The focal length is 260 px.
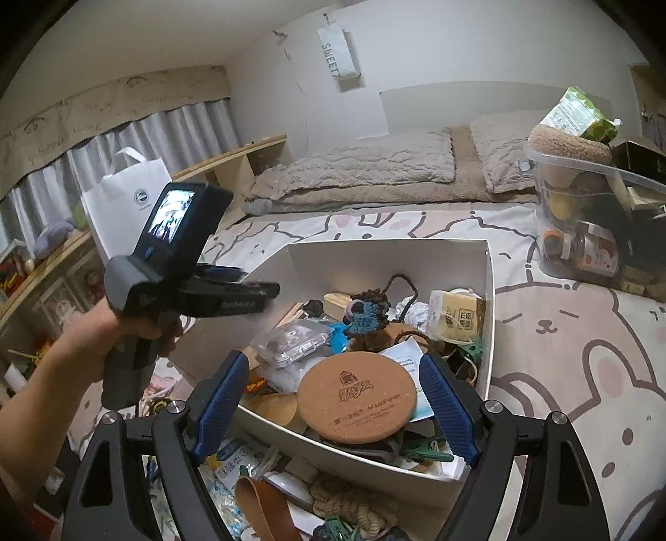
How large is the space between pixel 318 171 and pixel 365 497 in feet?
2.965

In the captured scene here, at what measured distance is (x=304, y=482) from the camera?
0.569 feet

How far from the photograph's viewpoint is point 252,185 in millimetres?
1025

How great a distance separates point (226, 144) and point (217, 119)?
0.172 m

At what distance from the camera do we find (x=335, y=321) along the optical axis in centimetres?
37.4

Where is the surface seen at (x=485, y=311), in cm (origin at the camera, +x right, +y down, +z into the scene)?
(16.8, 2.9, 25.1)

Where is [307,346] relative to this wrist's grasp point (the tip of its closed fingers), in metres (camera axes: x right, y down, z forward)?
(-0.029, 0.022, 0.118)

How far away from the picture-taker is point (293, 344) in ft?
0.839

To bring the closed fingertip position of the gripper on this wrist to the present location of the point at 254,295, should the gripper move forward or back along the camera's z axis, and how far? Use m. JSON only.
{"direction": "forward", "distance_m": 0.082}

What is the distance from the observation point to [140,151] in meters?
0.791

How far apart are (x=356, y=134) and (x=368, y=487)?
130.0 cm

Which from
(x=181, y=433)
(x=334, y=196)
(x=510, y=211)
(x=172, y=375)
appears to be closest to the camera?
(x=181, y=433)

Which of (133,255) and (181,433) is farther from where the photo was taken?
(133,255)

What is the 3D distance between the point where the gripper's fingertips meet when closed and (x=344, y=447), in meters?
0.083

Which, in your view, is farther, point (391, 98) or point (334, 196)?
point (391, 98)

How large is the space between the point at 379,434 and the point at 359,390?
0.045m

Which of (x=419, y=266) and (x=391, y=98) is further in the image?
(x=391, y=98)

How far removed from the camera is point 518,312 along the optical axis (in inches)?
11.64

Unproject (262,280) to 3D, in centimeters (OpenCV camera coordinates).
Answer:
(-10.9, -0.8, 37.5)

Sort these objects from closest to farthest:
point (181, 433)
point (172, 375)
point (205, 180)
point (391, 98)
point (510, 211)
point (181, 433) < point (172, 375) < point (510, 211) < point (391, 98) < point (205, 180)

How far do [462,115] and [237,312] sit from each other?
3.768 feet

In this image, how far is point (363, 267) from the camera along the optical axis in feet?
1.207

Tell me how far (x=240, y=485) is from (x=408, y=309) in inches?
10.72

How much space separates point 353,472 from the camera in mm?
136

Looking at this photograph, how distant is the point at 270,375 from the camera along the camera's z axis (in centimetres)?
23.0

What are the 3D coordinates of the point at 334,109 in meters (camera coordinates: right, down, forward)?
(-0.007, -0.867, 1.047)

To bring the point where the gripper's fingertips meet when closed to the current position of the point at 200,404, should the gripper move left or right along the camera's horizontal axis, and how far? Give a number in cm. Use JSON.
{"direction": "left", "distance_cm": 5.0}
